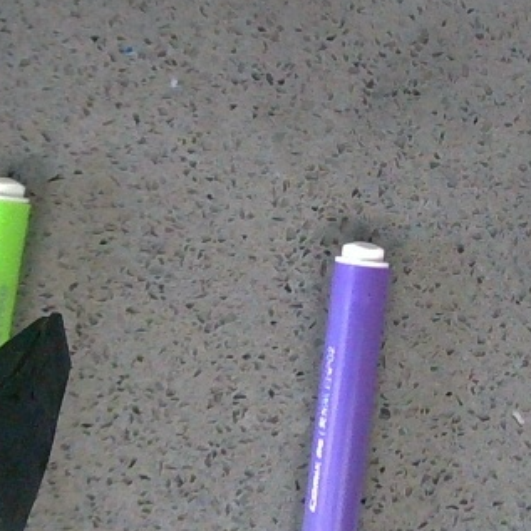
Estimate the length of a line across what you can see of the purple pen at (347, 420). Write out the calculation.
Real size ≈ 1.5 cm
Endpoints: (315, 417), (370, 423)
Size in pixels = √((370 − 315)² + (423 − 417)²) = 55 px
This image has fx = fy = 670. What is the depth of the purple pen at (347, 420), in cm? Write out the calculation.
Distance = focal length × real size ÷ size in pixels = 670 × 1.5 ÷ 55 = 18.3 cm
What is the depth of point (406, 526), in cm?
18.9
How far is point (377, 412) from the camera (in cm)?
19.1
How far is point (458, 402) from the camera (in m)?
0.191
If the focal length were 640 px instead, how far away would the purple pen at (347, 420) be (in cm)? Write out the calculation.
Distance = focal length × real size ÷ size in pixels = 640 × 1.5 ÷ 55 = 17.5 cm
